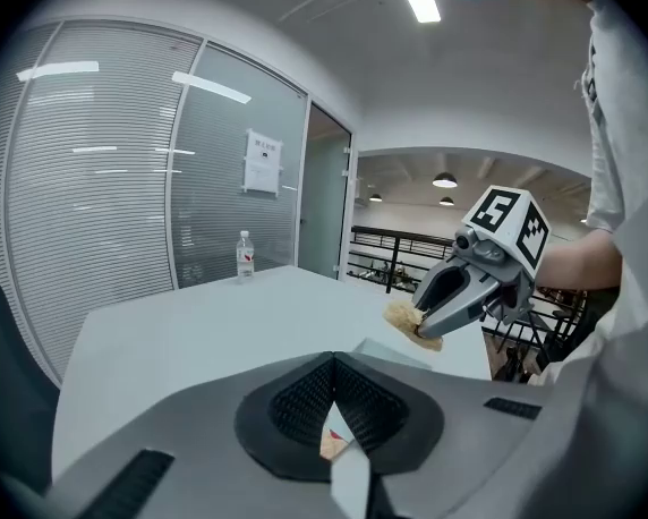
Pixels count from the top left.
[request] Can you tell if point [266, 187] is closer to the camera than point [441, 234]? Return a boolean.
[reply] True
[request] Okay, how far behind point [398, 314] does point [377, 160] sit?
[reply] 265 cm
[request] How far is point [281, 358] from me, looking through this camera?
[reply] 31 cm
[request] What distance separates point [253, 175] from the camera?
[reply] 116 cm
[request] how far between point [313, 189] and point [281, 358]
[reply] 222 cm
